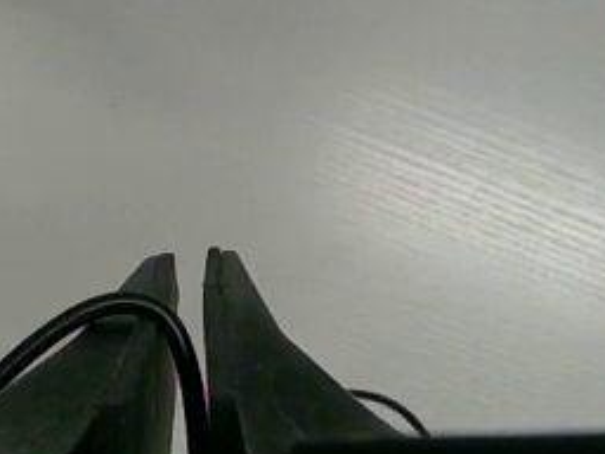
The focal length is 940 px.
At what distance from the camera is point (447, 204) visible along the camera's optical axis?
0.37 m

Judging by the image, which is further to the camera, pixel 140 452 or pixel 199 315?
pixel 199 315

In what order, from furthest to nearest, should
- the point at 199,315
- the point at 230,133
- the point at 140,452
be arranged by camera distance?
the point at 230,133 → the point at 199,315 → the point at 140,452

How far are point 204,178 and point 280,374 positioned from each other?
274 mm

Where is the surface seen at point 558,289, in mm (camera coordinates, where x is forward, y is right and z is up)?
(364, 96, -23)

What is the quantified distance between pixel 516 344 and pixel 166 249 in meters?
0.14

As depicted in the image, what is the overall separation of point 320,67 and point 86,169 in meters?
0.10

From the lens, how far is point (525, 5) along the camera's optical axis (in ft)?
1.25

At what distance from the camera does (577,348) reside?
361mm

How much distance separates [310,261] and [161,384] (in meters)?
0.27

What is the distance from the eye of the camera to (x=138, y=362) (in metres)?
0.10

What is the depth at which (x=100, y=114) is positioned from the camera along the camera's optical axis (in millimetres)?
366

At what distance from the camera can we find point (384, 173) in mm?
367

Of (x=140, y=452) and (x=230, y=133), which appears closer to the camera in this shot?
(x=140, y=452)

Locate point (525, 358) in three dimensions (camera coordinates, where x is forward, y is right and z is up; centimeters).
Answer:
(35.9, 8.2, -4.8)

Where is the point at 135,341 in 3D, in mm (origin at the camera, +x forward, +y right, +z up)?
(104, -19, -13)

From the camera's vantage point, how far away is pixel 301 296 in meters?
0.36

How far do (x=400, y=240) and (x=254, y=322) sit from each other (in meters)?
0.26

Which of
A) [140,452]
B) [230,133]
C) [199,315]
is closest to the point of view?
[140,452]

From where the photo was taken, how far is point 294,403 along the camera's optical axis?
0.09 m

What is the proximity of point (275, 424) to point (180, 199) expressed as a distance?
0.29 m

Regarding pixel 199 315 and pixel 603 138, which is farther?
pixel 603 138

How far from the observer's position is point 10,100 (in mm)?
366
